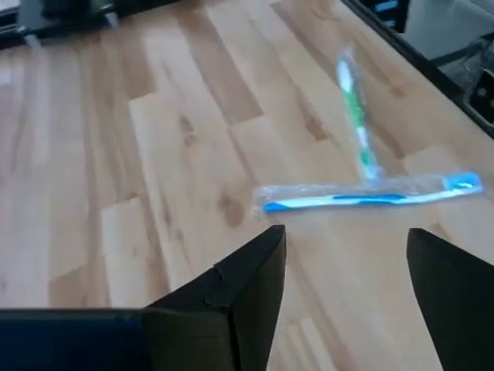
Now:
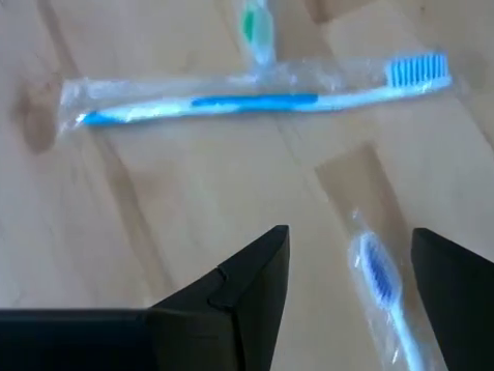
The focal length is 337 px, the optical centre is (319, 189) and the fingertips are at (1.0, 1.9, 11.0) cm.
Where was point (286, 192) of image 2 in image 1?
[392, 252]
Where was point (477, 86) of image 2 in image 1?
out of view
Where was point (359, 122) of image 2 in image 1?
[430, 211]
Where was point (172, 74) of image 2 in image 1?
[317, 183]
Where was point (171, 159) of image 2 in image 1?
[319, 232]
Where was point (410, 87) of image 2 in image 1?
[458, 191]
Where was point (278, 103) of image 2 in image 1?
[382, 198]
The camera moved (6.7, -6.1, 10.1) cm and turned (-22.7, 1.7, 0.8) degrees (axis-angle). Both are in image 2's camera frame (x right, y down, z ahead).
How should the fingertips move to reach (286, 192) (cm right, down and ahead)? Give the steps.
In image 1: (392, 252)
Lens distortion: small
Without the rotation = (392, 252) rotated by (22.7, -1.7, -0.8) degrees = (382, 116)
Parallax in x = 382 − 286 = 96 px
Pixels from centre = 382 − 319 = 63 px
Depth = (focal length × move right − pixels from centre × move ahead) ÷ parallax = (337 × 6.7 − 63 × 10.1) ÷ 96 = (2257.9 − 636.3) ÷ 96 = 1621.6 ÷ 96 = 16.9 cm
Right of the camera = (x − centre x) × depth ÷ focal length = (286 − 319) × 16.9 ÷ 337 = -1.7 cm
Down from the camera = (y − centre y) × depth ÷ focal length = (192 − 189) × 16.9 ÷ 337 = 0.2 cm
From the fingertips = (right, down, depth) − fingertips = (-1.7, 0.2, 16.9) − (1.0, 1.9, 11.0) = (-2.7, -1.7, 5.9) cm
Between the fingers? no
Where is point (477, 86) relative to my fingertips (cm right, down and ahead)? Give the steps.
In image 1: out of view, so can't triangulate
Estimated depth ≈ 17.9 cm
Right of the camera = (x − centre x) × depth ÷ focal length = (477 − 319) × 17.9 ÷ 337 = 8.4 cm
Down from the camera = (y − centre y) × depth ÷ focal length = (86 − 189) × 17.9 ÷ 337 = -5.5 cm
From the fingertips = (right, down, depth) − fingertips = (8.4, -5.5, 17.9) − (1.0, 1.9, 11.0) = (7.4, -7.4, 6.9) cm
Between the fingers? no
